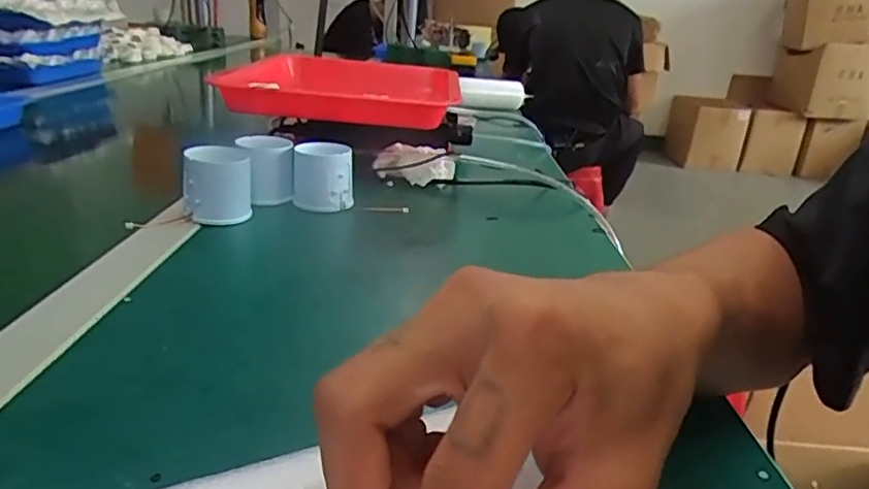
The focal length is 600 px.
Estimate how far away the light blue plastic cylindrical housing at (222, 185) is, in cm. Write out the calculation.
Opposite edges: (218, 145), (218, 226)
Physical size ~ 6.6 cm
Size in pixels = 226 - 145 = 81 px
Distance = focal length * physical size / size in pixels = 600 * 6.6 / 81 = 48.9 cm
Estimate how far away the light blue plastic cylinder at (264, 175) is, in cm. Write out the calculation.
Opposite edges: (264, 135), (264, 206)
Physical size ~ 6.4 cm
Size in pixels = 206 - 135 = 71 px
Distance = focal length * physical size / size in pixels = 600 * 6.4 / 71 = 54.1 cm
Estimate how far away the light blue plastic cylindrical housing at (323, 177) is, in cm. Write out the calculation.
Opposite edges: (323, 142), (323, 212)
Physical size ~ 6.4 cm
Size in pixels = 212 - 142 = 70 px
Distance = focal length * physical size / size in pixels = 600 * 6.4 / 70 = 54.9 cm
